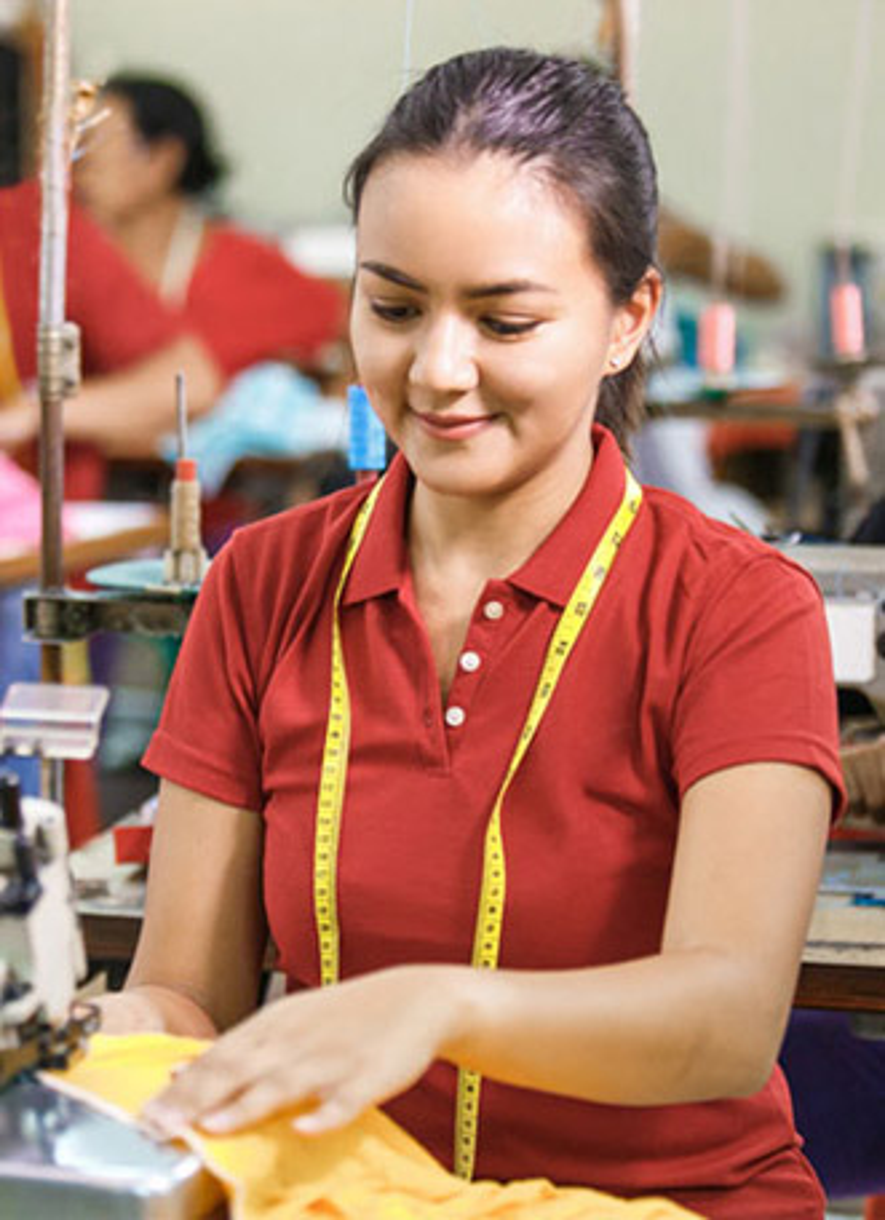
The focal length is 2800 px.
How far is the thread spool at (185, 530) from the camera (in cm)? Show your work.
Opposite edges: (190, 458), (185, 587)
Physical span ≈ 9.5 cm
Span in pixels = √((190 − 185)² + (587 − 458)²) = 129 px
Depth = focal length × physical span ÷ span in pixels = 2800 × 9.5 ÷ 129 = 206.2 cm
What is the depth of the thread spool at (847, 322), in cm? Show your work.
Opposite edges: (844, 281), (849, 363)
Physical span ≈ 11.3 cm
Span in pixels = √((849 − 844)² + (363 − 281)²) = 82 px
Depth = focal length × physical span ÷ span in pixels = 2800 × 11.3 ÷ 82 = 385.9 cm
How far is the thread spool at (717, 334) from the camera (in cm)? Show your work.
Opposite edges: (717, 300), (717, 377)
Physical span ≈ 10.8 cm
Span in pixels = 377 − 300 = 77 px
Depth = focal length × physical span ÷ span in pixels = 2800 × 10.8 ÷ 77 = 392.7 cm
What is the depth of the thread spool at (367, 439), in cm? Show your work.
Opposite edges: (360, 386), (359, 481)
Physical span ≈ 6.7 cm
Span in pixels = √((360 − 359)² + (481 − 386)²) = 95 px
Depth = focal length × physical span ÷ span in pixels = 2800 × 6.7 ÷ 95 = 197.5 cm
